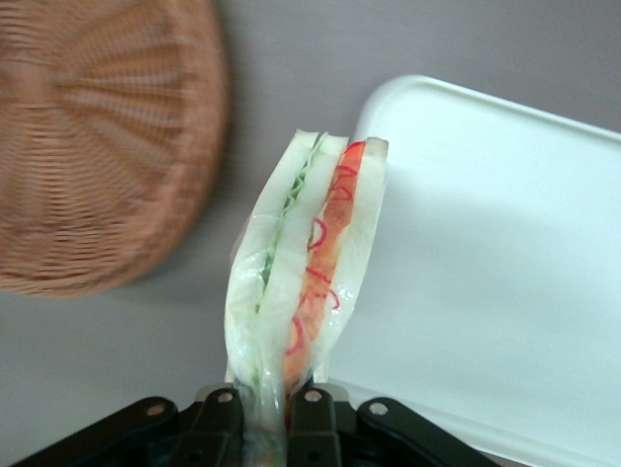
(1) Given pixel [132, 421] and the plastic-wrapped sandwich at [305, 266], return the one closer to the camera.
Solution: Pixel [132, 421]
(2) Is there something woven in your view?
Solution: Yes, there is.
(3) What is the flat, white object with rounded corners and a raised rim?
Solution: It is a white tray.
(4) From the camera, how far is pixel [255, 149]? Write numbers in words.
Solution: Twenty-nine centimetres
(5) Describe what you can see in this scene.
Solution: A black gripper is holding a plastic-wrapped sandwich with green and orange-red fillings over a grey surface. A round brown wicker item is at the upper left, and a white tray with rounded corners is on the right.
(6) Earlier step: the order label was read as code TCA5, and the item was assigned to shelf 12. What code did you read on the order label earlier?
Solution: The order label code was TCA5.
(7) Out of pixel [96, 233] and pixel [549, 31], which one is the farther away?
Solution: Pixel [96, 233]
